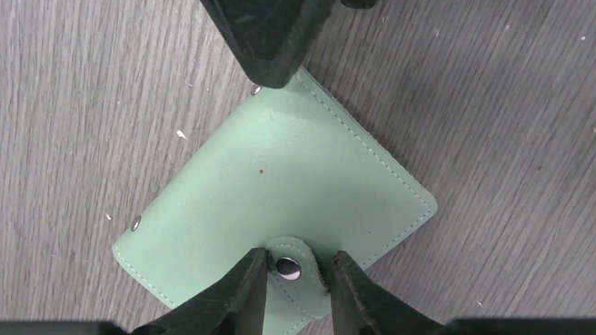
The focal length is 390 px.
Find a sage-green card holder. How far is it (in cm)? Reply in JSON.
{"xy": [291, 185], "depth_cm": 13.6}
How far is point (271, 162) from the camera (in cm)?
13.3
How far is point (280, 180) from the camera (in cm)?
13.5
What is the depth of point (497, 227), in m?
0.156
